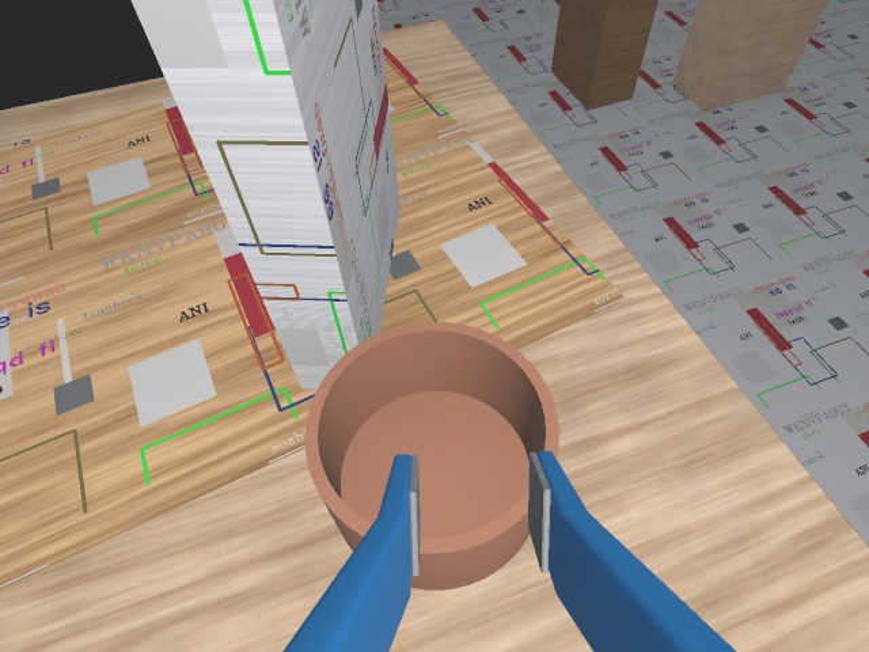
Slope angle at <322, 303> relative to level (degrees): 90 degrees
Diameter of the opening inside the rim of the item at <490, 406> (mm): 87mm
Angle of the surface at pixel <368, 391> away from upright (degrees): 0 degrees
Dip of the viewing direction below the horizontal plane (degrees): 53 degrees
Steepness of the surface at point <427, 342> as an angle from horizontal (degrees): 90 degrees
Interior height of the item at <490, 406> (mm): 51mm
